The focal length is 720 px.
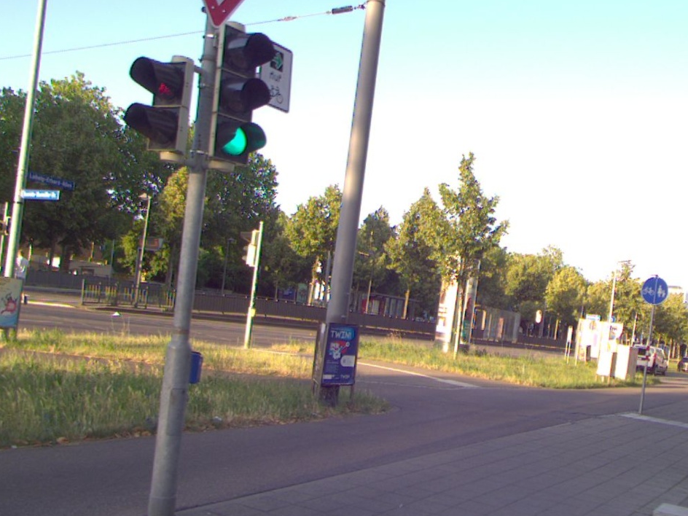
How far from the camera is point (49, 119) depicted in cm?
6271

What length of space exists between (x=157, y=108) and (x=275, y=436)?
4403mm

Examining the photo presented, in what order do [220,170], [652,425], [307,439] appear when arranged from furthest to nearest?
[652,425]
[307,439]
[220,170]

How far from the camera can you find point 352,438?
854 cm

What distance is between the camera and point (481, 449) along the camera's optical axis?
8493 millimetres

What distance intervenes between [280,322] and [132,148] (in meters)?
33.7

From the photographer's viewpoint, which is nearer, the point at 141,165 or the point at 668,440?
the point at 668,440

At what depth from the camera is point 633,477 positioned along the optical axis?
7.69 meters

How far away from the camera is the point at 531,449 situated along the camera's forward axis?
8871 mm

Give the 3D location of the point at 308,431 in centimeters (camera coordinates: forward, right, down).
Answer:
(869, -41, 202)

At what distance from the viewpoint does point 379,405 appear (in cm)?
1128

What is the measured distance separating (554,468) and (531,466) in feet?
0.87

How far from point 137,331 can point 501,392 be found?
1158 cm

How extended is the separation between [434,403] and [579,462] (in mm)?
4804

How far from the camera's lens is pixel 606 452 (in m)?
9.13

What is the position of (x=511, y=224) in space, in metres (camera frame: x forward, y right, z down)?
(24.50, 5.78, -1.15)

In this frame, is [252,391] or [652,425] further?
[652,425]

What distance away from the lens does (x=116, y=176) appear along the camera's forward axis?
6117cm

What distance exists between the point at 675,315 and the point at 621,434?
60.7m

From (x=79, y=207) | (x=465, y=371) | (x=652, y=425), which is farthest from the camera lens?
(x=79, y=207)

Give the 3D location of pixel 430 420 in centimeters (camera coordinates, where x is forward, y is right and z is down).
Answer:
(1063, 130, 236)

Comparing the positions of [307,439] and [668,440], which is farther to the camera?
[668,440]

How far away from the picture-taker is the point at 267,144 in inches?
190
